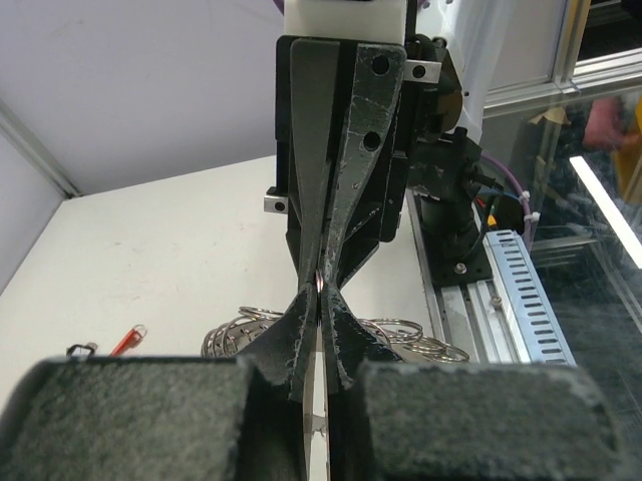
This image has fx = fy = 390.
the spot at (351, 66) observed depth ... 17.5 centimetres
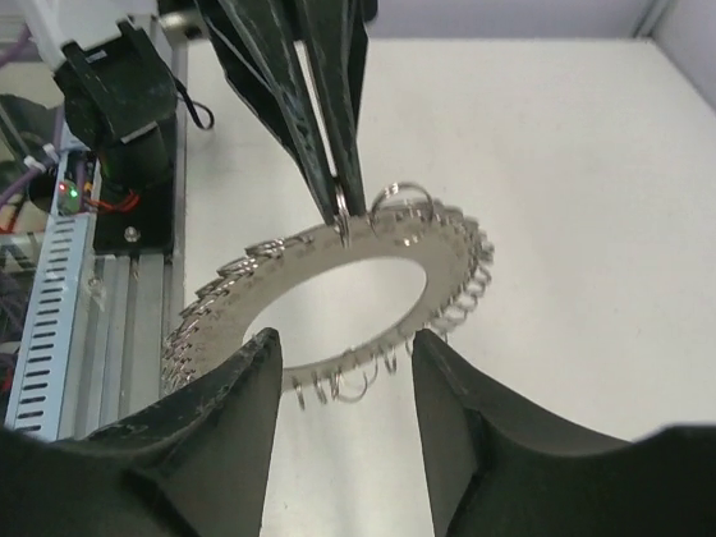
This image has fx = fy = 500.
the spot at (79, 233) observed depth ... 46.1 centimetres
